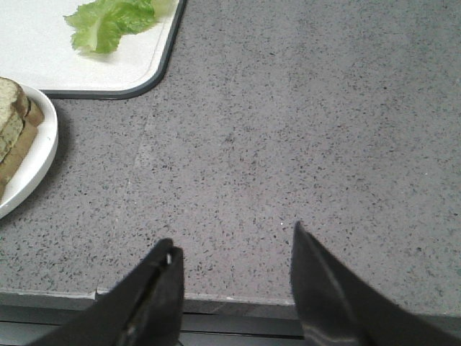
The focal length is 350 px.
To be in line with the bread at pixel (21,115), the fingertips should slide 19.5cm left.
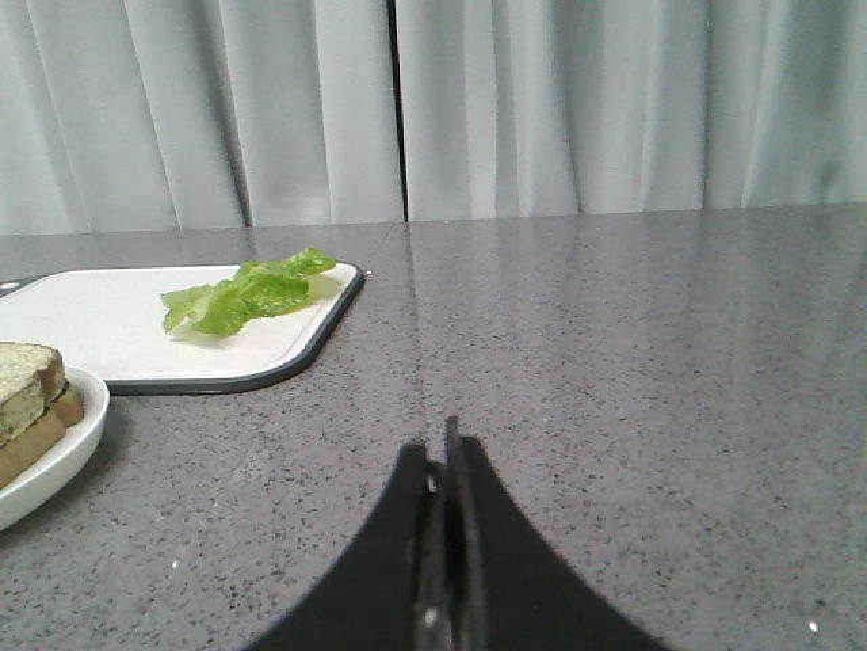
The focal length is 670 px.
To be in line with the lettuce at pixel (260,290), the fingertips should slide 13.4cm left.
